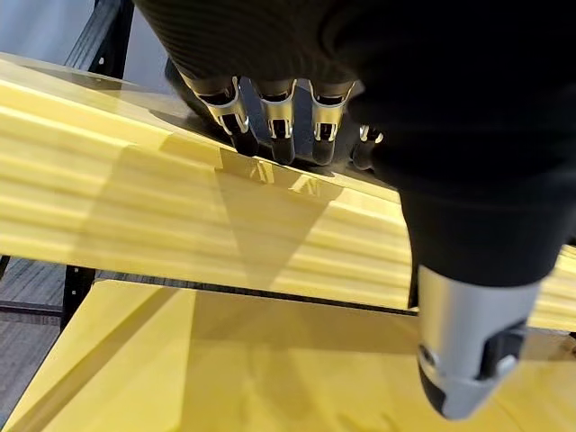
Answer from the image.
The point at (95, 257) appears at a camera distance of 11.8 centimeters.
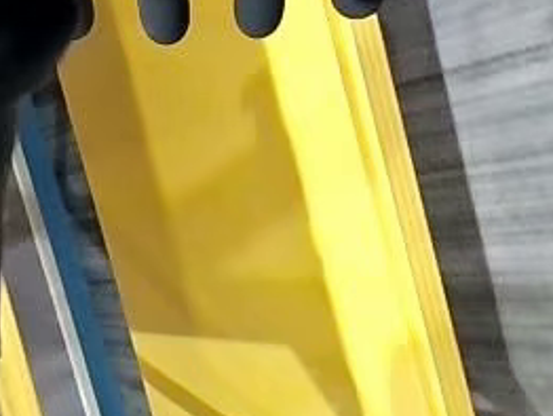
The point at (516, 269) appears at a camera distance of 61.0 centimeters.
